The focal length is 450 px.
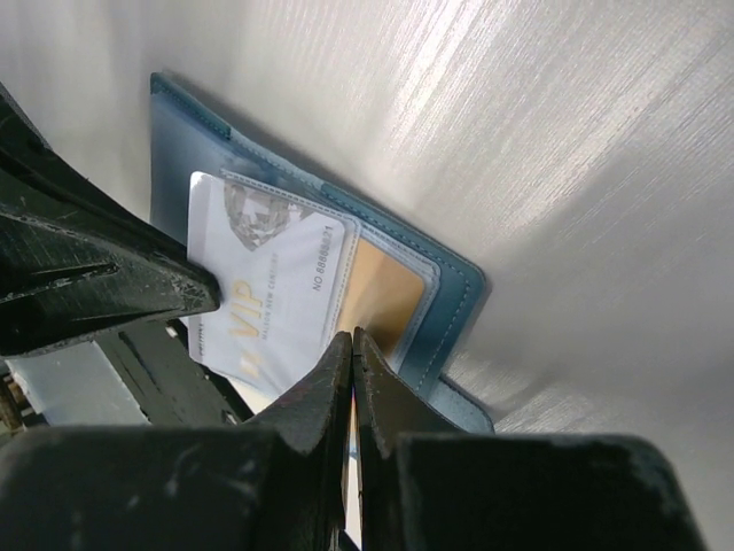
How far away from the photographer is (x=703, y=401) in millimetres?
96

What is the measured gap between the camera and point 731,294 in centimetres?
8.6

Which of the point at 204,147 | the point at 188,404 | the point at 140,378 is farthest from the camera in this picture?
the point at 140,378

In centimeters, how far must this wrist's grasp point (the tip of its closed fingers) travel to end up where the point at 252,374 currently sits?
5.9

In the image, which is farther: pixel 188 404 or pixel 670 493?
pixel 188 404

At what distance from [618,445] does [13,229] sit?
179 mm

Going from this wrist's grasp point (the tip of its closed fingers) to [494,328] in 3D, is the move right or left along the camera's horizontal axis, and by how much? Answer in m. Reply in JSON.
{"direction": "right", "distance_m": 0.039}

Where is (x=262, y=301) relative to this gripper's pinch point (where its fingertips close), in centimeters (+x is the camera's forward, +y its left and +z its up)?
(1.4, 3.4, 1.2)

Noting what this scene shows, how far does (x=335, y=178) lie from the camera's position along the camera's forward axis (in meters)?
0.142

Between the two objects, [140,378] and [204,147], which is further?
[140,378]

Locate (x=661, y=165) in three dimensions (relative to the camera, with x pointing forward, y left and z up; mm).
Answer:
(87, -57, 22)

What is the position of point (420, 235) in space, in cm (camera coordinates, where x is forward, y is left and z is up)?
(12.7, -1.5, 1.2)

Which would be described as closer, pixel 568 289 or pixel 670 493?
pixel 670 493

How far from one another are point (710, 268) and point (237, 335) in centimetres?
14.9

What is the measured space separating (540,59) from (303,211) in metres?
0.078

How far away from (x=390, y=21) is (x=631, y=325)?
9.3 centimetres

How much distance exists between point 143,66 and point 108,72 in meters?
0.036

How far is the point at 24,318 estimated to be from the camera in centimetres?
16.2

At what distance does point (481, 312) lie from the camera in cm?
12.4

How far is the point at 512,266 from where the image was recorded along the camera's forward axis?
0.114 meters

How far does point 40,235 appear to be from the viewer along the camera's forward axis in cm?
14.8

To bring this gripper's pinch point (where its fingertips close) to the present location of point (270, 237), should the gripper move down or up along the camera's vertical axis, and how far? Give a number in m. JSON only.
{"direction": "up", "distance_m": 0.034}

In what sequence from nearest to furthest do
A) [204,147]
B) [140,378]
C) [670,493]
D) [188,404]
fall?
1. [670,493]
2. [204,147]
3. [188,404]
4. [140,378]

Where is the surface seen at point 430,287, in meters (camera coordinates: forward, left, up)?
(0.129, -0.018, -0.002)

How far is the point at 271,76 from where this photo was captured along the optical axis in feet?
0.477

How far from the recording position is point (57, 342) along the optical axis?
16.4cm

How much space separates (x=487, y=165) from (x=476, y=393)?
67 mm
